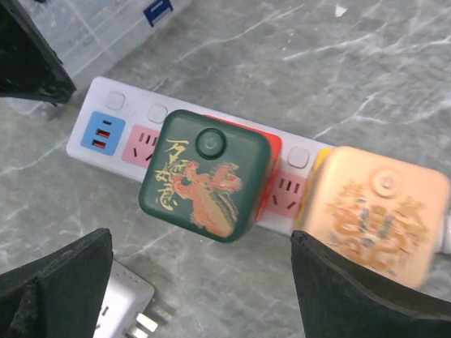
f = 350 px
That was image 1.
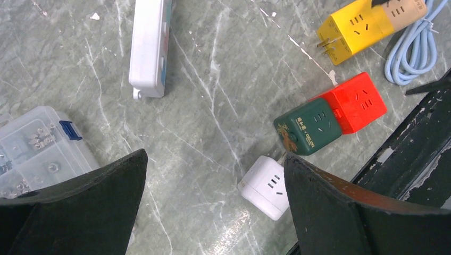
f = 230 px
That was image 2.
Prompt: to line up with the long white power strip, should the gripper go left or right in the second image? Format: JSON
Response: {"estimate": "left"}

